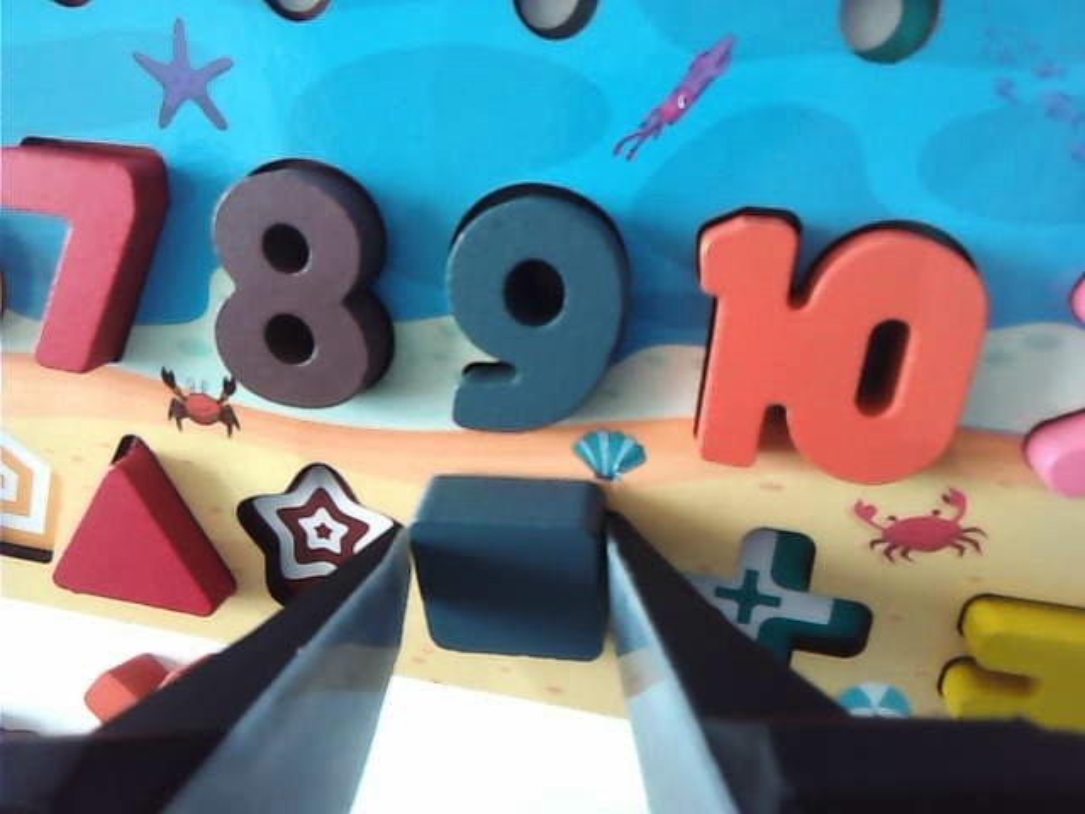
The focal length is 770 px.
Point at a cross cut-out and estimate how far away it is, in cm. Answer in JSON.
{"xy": [778, 590], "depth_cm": 15.2}
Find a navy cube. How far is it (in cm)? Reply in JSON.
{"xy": [511, 568], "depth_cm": 11.6}
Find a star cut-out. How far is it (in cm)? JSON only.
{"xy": [317, 531], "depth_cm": 16.9}
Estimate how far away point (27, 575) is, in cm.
18.3
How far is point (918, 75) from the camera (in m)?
0.111
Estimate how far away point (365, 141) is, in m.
0.128
